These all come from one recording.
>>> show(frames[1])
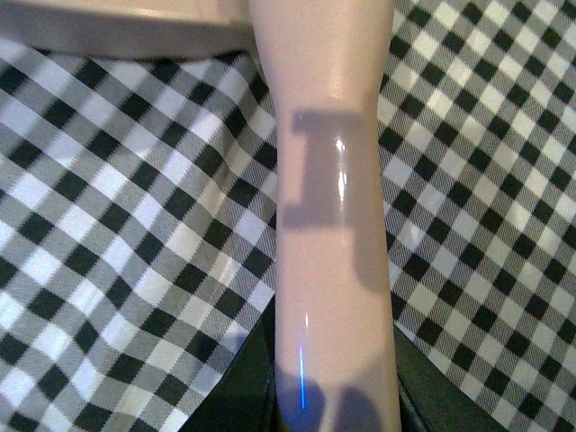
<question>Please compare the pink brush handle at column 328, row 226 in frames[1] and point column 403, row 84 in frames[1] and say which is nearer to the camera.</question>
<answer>The pink brush handle at column 328, row 226 in frames[1].</answer>
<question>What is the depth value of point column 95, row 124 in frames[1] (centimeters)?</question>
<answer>About 14.3 centimeters.</answer>
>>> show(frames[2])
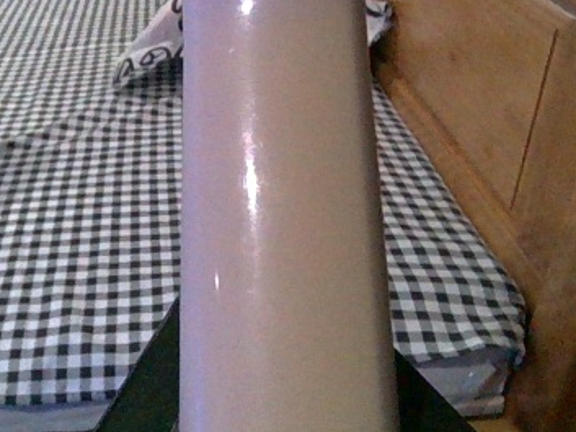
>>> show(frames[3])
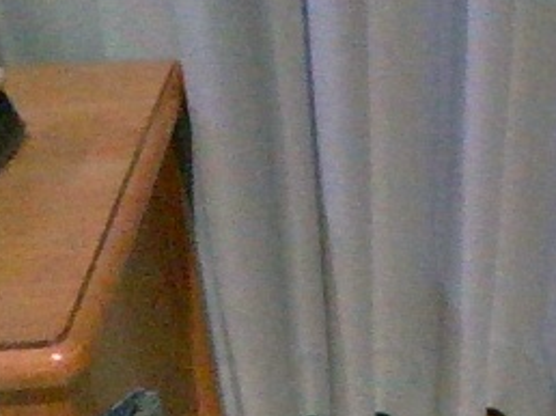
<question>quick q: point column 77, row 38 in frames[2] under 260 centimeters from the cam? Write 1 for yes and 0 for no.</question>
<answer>1</answer>
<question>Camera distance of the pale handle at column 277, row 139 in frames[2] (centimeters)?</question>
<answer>About 7.7 centimeters.</answer>
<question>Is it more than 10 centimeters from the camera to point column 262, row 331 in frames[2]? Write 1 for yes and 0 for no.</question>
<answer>0</answer>
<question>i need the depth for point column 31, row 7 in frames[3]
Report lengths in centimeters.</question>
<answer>About 80.1 centimeters.</answer>
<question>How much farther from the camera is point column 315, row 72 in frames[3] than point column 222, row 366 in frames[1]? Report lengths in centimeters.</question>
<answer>60.2 centimeters.</answer>
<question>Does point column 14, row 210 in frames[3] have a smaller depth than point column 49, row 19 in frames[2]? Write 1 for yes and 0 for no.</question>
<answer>1</answer>
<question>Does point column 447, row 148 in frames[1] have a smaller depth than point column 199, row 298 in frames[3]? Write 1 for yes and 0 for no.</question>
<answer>1</answer>
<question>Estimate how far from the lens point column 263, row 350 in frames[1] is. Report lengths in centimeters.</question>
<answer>About 8.0 centimeters.</answer>
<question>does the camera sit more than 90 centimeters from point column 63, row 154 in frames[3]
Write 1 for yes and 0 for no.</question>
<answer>0</answer>
